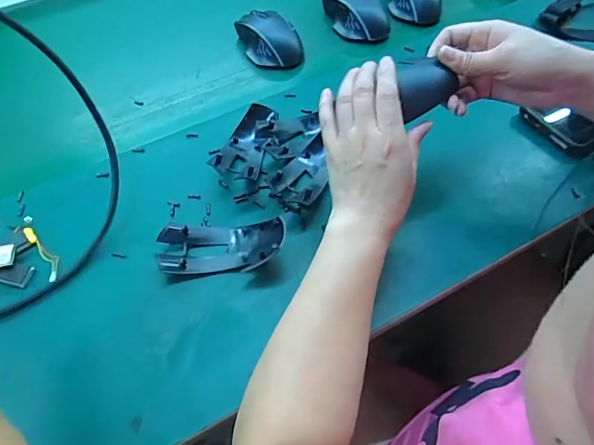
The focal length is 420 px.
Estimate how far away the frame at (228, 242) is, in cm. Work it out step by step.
Edge pixels: (158, 252), (282, 244)
Physical size ~ 11.5 cm
Size in the image = sqrt((282 - 158)**2 + (252 - 244)**2) = 124 px
Depth = focal length * physical size / size in the image = 420 * 11.5 / 124 = 39.0 cm
